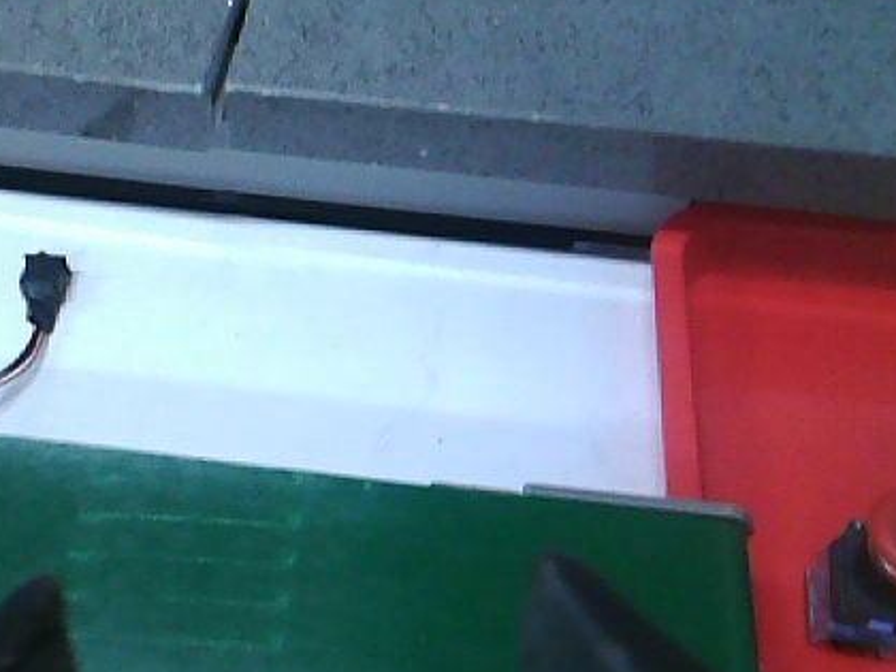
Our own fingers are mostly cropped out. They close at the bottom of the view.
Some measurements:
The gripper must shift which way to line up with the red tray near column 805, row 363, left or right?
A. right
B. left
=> A
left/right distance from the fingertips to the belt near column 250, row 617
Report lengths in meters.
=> 0.014m left
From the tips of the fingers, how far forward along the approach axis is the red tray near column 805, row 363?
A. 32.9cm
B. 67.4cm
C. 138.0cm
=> A
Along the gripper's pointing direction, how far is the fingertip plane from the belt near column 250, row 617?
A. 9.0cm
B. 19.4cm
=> B
